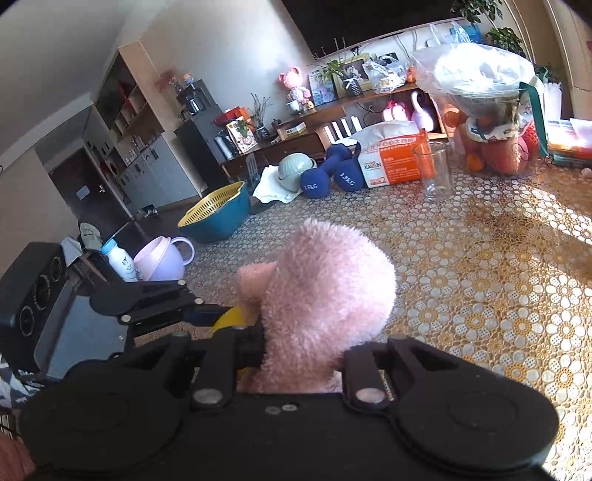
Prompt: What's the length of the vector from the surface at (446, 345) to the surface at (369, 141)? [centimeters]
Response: About 38 cm

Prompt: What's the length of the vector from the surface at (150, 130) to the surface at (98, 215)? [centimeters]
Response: About 228 cm

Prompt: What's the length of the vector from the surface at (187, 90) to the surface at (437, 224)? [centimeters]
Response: About 288 cm

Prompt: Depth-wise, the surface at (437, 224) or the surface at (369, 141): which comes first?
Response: The surface at (437, 224)

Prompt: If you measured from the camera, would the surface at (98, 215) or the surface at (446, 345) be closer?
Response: The surface at (446, 345)

